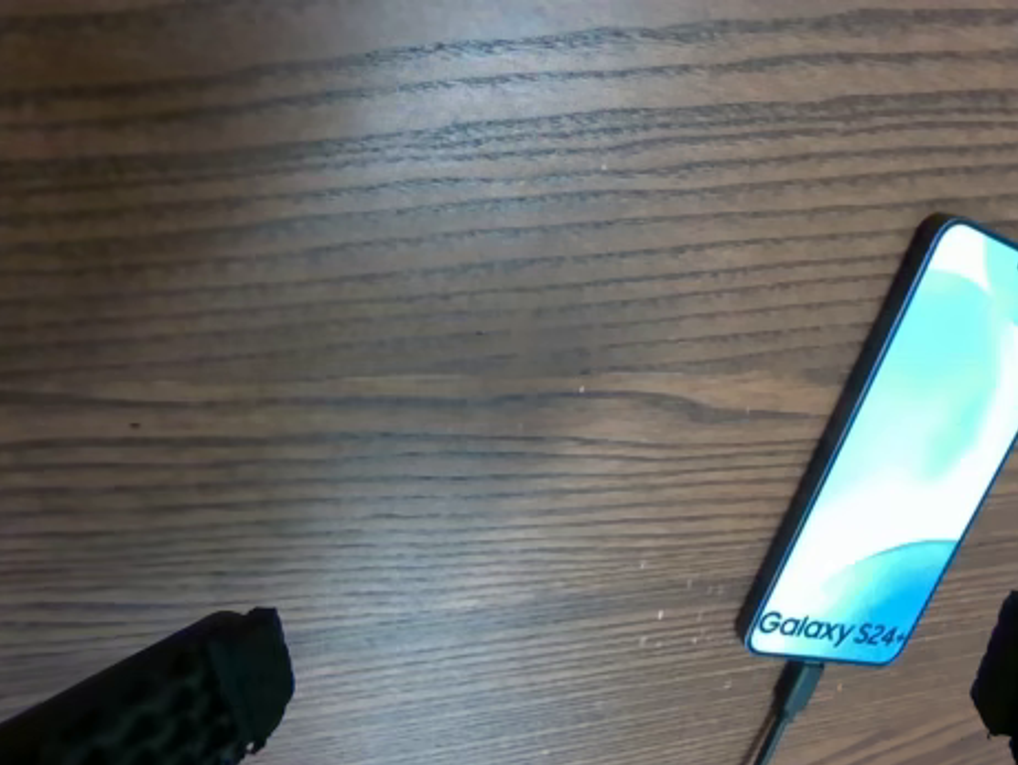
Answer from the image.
Input: Please tell me how long the phone at (988, 305) is. (Unit: cm) Roughly is fine.
Output: 16 cm
